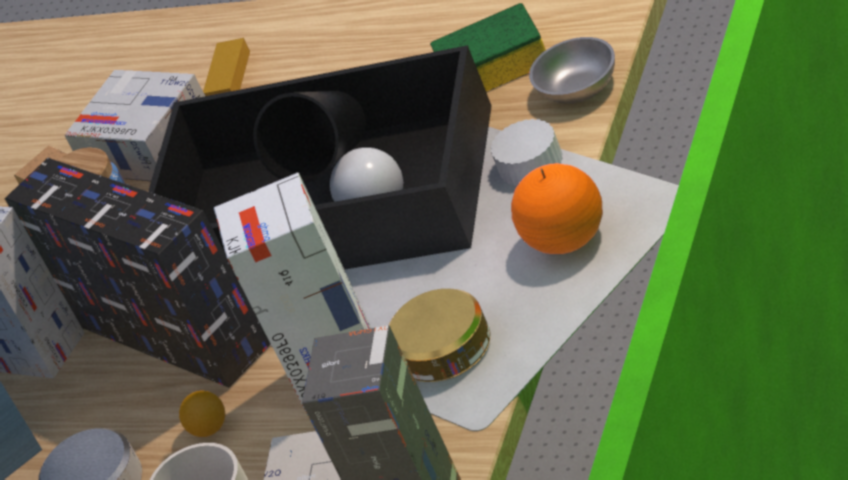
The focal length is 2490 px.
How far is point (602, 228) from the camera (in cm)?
218.2
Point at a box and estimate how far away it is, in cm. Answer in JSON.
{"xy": [132, 118], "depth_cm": 244.7}
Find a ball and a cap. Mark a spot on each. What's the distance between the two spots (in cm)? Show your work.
Ball: at (202, 413), depth ≈ 212.4 cm
Cap: at (525, 149), depth ≈ 225.4 cm
Offset in the image plane ≈ 36.3 cm
Depth offset = 225.4 - 212.4 = 13.0 cm
Straight-line distance = sqrt(offset in the image plane^2 + depth offset^2) = sqrt(36.3^2 + 13.0^2) = 38.6 cm
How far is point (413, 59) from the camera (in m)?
2.331
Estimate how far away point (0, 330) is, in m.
2.256
